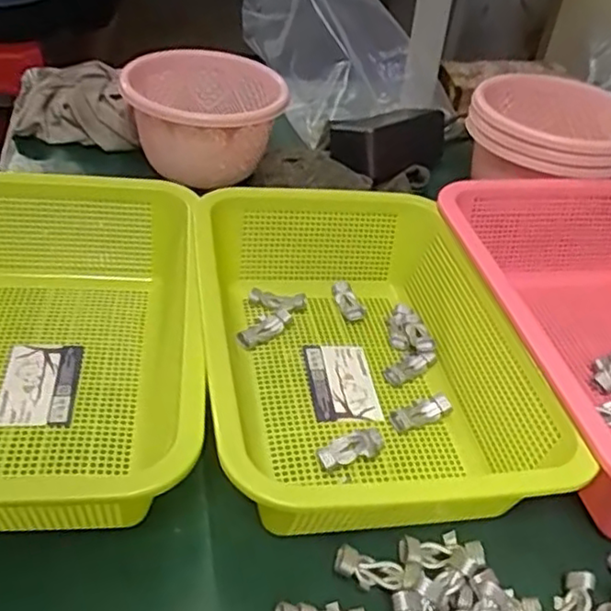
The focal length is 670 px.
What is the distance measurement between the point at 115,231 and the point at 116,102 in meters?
0.196

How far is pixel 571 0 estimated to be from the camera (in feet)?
7.240

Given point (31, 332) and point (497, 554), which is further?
point (31, 332)

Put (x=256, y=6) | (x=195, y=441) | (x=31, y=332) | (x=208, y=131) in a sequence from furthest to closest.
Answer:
(x=256, y=6) → (x=208, y=131) → (x=31, y=332) → (x=195, y=441)

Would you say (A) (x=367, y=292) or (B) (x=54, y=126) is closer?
(A) (x=367, y=292)

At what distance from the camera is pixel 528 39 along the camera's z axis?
2.603 metres

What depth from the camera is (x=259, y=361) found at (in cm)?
46.0

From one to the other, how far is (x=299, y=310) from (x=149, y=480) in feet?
0.735

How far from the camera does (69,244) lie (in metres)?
0.484

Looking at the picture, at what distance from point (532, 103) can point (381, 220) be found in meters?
0.243

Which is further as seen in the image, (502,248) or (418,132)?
(418,132)

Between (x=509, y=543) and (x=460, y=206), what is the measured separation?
0.829ft

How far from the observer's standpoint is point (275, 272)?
0.514 meters

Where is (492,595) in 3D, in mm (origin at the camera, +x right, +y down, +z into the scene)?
(90, 140, 325)

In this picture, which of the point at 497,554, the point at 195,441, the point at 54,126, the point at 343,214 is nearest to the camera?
the point at 195,441

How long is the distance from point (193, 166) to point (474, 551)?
0.415 metres

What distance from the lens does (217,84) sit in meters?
0.650

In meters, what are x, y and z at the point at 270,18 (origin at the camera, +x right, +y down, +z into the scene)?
(-0.040, -0.329, 0.768)

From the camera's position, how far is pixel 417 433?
1.394ft

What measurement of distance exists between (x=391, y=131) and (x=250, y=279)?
23.4cm

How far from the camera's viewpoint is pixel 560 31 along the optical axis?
7.381 ft

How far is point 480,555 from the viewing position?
35.6 cm

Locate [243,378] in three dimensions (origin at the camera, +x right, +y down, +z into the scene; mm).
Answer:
(-41, 47, 440)
